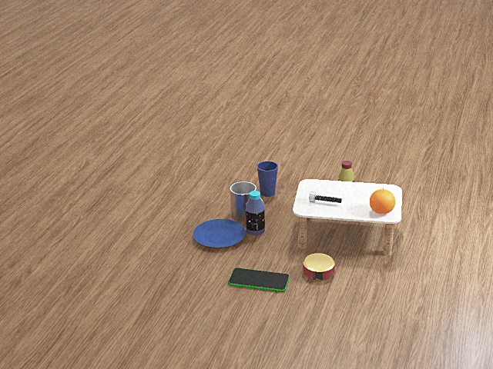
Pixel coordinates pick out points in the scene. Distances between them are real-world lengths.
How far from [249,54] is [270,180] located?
1270mm

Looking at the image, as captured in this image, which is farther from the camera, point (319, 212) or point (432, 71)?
point (432, 71)

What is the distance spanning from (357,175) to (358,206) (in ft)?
1.336

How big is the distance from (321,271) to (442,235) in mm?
422

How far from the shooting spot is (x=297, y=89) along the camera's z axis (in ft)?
10.814

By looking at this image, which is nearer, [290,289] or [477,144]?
[290,289]

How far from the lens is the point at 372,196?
2.209 metres

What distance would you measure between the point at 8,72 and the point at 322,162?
5.106 feet

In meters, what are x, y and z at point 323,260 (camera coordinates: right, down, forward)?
(0.205, 0.205, 2.182)

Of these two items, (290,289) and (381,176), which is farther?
(381,176)

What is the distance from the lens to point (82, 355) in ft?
6.315

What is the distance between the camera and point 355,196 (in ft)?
7.594

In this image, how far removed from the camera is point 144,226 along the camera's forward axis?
7.929 feet

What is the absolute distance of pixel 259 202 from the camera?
7.622 ft

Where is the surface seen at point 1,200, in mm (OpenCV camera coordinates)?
(-771, 50, 2568)

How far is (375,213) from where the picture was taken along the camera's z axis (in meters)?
2.233

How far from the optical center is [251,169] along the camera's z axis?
2712 mm

